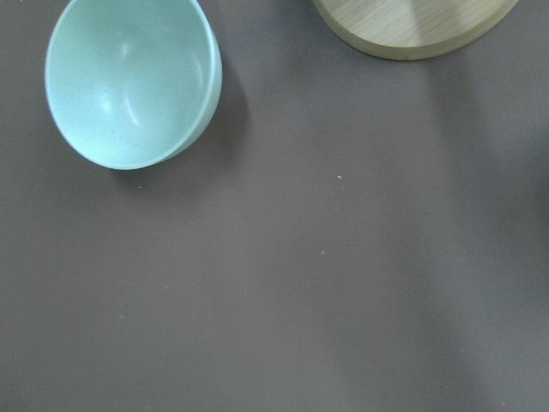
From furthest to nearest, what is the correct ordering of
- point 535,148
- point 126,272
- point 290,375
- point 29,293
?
point 29,293, point 126,272, point 290,375, point 535,148

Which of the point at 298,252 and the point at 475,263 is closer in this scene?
the point at 475,263

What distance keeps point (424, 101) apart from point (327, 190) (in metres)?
0.090

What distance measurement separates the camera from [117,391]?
355mm

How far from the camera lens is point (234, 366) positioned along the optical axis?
1.056ft

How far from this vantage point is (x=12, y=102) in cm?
37.1

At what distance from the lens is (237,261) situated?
31.6 centimetres

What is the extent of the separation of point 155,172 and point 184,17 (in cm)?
12.4

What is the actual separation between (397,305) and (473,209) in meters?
0.084

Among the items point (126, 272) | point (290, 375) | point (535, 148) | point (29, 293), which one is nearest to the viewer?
point (535, 148)

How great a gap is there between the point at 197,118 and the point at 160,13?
9.4 centimetres

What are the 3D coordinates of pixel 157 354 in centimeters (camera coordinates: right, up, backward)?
(-10.2, -12.9, -34.2)

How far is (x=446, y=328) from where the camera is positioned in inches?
10.85

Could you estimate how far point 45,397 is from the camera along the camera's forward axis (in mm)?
379

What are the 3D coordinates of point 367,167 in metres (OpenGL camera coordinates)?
(0.066, 0.026, -0.284)

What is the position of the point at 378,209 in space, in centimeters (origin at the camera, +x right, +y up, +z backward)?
(7.4, -0.3, -28.4)

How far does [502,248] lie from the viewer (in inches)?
10.36

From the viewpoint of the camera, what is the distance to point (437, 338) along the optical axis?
278mm

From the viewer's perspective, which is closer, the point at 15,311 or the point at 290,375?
the point at 290,375

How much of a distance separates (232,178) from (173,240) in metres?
0.075

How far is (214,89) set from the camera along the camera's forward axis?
0.855ft

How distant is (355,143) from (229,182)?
4.01 inches

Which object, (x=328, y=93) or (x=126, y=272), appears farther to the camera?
(x=126, y=272)
